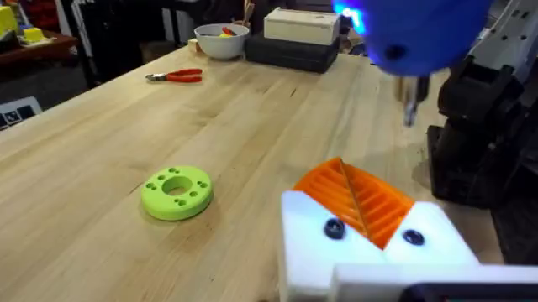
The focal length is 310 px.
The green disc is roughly 3.3 inches across.
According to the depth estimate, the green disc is 16.3 inches from the camera.
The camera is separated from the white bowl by 32.3 inches.
